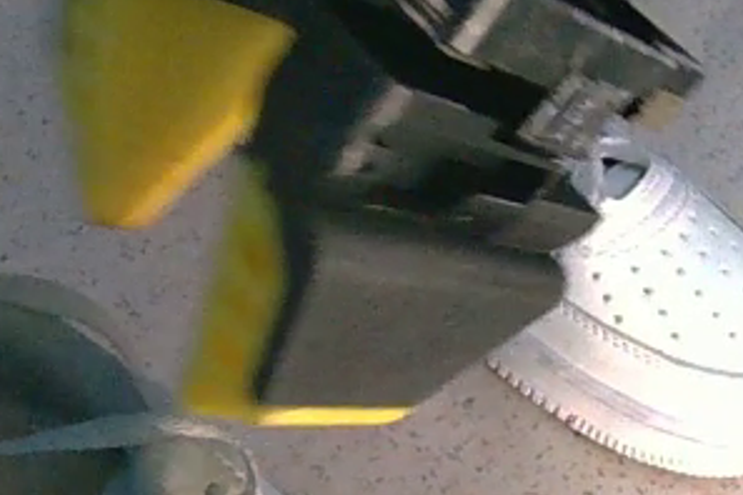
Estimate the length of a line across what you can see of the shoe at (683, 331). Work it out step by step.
Physical size ≈ 7.7 cm
Endpoints: (621, 452), (738, 228)
Apparent size = √((738 - 621)² + (452 - 228)²) = 253 px
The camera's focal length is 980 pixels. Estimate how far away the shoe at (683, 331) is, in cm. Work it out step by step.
Depth = focal length · physical size / apparent size = 980 · 7.7 / 253 = 29.8 cm
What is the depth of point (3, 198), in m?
0.384
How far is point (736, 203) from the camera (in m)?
0.373
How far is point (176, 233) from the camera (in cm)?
37.1
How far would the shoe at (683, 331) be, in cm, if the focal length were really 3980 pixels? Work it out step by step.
Depth = focal length · physical size / apparent size = 3980 · 7.7 / 253 = 121.1 cm
